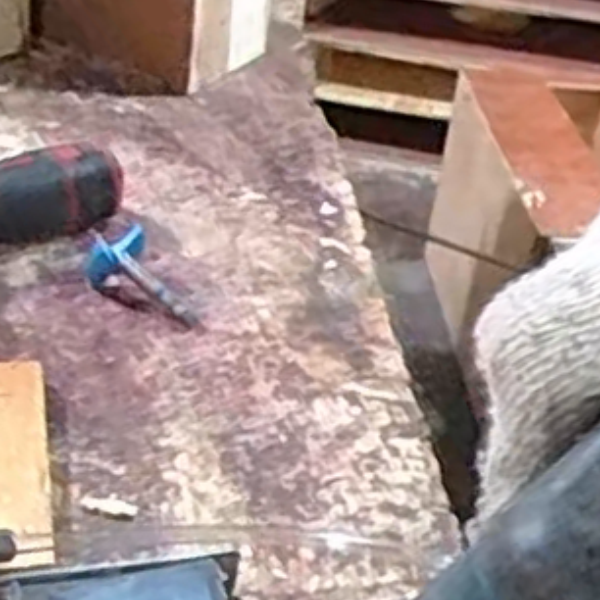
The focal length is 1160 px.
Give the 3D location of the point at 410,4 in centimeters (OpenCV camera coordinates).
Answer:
(20.4, -54.7, 218.8)

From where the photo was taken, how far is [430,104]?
2.239 m

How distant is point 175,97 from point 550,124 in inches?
39.79

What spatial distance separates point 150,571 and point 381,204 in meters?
1.726

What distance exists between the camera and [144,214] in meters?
0.778

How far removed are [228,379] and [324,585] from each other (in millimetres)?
152

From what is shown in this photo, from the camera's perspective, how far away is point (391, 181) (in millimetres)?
2211

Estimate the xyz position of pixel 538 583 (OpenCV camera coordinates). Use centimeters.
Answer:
(4.1, 4.9, 20.2)

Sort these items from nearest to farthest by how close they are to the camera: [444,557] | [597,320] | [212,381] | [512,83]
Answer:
[597,320]
[444,557]
[212,381]
[512,83]

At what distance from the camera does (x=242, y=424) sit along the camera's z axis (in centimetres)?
62.5

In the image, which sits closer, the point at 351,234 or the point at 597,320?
the point at 597,320

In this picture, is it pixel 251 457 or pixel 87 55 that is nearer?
pixel 251 457

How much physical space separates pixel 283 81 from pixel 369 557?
49.0 centimetres

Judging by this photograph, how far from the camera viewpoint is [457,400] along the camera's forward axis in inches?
66.36

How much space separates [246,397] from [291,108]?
341 millimetres

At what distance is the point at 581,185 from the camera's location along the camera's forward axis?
5.403 feet

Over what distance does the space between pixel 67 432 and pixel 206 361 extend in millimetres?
97

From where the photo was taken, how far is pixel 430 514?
0.587 m

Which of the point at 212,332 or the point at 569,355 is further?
the point at 212,332

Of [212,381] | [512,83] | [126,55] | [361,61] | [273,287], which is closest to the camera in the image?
[212,381]

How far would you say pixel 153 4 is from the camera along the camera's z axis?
89.3 cm

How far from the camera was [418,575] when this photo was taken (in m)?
0.555

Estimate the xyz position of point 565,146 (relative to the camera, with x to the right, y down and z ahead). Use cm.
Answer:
(39.0, -22.6, 174.6)
